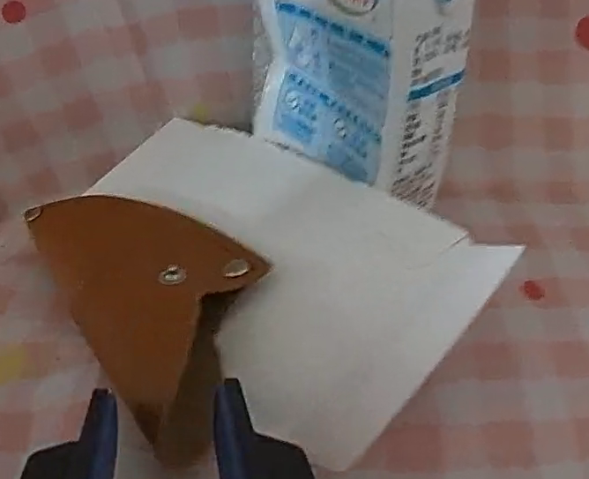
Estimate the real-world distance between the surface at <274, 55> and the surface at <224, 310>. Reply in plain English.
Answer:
The distance of the surface at <274, 55> from the surface at <224, 310> is about 0.094 m.
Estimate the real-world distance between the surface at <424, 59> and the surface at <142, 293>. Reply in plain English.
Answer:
The distance of the surface at <424, 59> from the surface at <142, 293> is about 0.103 m.
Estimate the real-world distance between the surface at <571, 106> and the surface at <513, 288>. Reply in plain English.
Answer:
The distance of the surface at <571, 106> from the surface at <513, 288> is about 0.096 m.
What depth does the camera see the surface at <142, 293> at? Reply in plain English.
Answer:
The depth of the surface at <142, 293> is 0.145 m.
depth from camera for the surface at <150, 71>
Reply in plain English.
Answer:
The camera sees the surface at <150, 71> at a depth of 0.211 m.
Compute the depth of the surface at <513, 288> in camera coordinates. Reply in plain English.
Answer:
The camera is separated from the surface at <513, 288> by 0.186 m.
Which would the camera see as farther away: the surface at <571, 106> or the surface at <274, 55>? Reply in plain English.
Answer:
Measured from the camera, the farther of the surface at <571, 106> and the surface at <274, 55> is the surface at <571, 106>.
